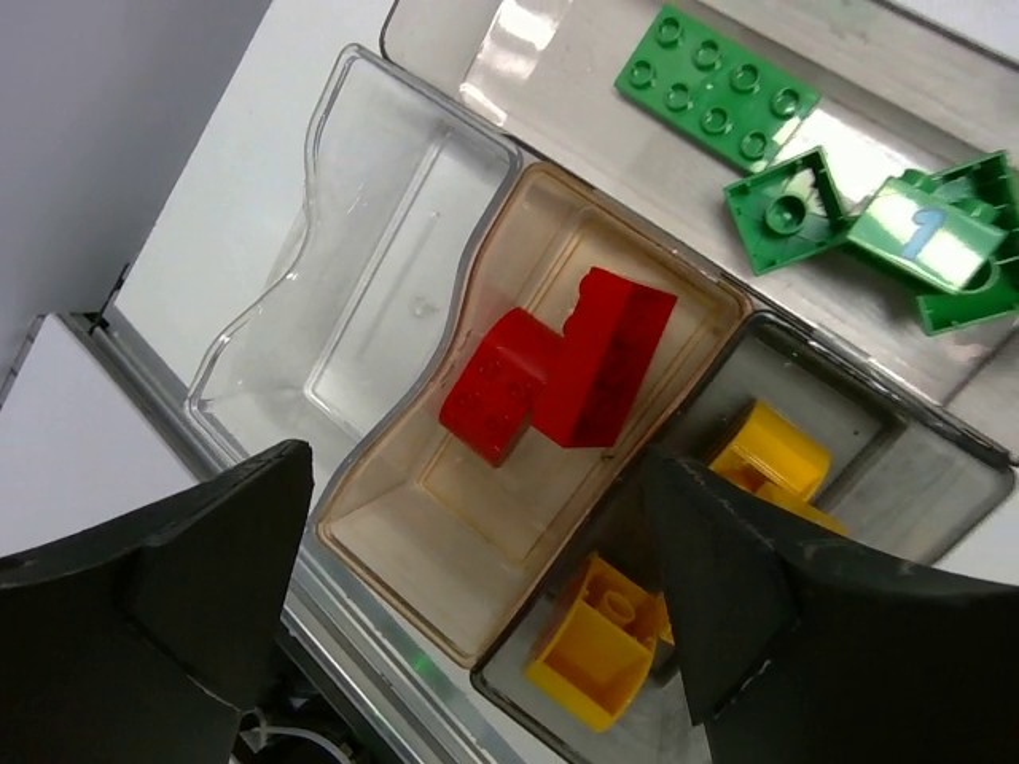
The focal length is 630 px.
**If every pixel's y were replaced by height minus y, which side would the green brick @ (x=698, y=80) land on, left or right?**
right

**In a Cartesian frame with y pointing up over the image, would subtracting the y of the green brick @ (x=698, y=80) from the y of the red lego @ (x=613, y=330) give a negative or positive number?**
negative

